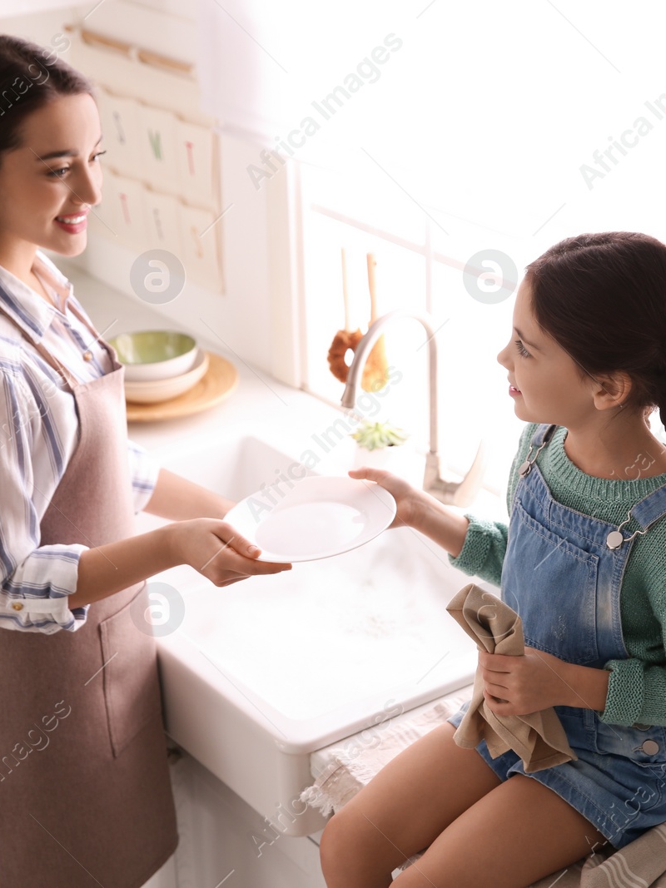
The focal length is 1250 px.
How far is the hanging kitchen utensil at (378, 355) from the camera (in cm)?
191.9
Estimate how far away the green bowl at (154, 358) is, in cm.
234.8
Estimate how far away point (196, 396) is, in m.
2.21
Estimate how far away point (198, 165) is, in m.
2.34
